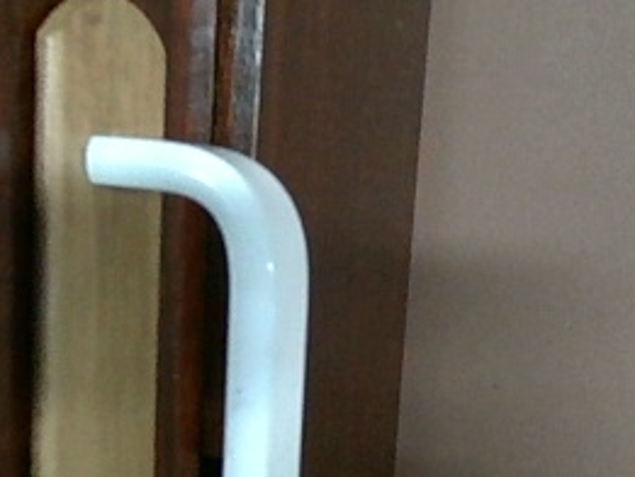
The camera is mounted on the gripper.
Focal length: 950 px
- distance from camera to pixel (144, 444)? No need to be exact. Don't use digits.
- sixteen centimetres
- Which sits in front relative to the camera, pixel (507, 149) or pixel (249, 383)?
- pixel (249, 383)
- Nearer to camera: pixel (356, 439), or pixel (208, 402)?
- pixel (208, 402)
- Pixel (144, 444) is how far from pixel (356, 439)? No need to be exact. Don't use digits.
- eleven centimetres
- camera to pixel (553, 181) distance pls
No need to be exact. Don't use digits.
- twenty-seven centimetres
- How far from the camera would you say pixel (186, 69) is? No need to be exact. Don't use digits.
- seventeen centimetres
